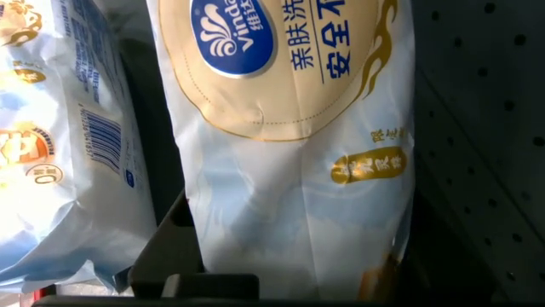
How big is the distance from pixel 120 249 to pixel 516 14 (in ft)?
0.835

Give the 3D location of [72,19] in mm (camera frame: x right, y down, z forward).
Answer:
(-108, -76, 158)

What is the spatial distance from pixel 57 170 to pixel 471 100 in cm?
24.4

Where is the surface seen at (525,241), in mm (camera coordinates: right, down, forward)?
(173, 58, 189)

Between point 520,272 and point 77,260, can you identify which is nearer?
point 77,260

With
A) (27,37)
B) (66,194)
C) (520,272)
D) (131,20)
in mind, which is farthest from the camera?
(131,20)

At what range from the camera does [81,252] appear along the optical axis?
12.7 cm

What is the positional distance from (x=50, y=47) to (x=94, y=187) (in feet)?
0.253

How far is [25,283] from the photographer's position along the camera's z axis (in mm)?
103

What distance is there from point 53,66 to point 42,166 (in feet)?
0.177

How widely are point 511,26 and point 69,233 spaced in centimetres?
24.4

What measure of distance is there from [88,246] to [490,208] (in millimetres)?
254

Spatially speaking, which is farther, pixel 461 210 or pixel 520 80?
pixel 461 210

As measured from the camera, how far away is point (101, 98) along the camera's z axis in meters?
0.150

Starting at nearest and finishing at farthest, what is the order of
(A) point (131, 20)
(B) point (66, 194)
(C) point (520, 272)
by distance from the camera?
(B) point (66, 194) → (C) point (520, 272) → (A) point (131, 20)

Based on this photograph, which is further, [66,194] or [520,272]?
[520,272]

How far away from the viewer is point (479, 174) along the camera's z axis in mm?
205

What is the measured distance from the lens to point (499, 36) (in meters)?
0.167

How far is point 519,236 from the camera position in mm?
196

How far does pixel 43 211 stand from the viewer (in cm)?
10.4

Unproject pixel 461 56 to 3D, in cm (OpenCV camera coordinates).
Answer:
(13.4, -6.8, 19.4)

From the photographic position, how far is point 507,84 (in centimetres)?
16.9

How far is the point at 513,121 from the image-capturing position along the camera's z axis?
0.173m
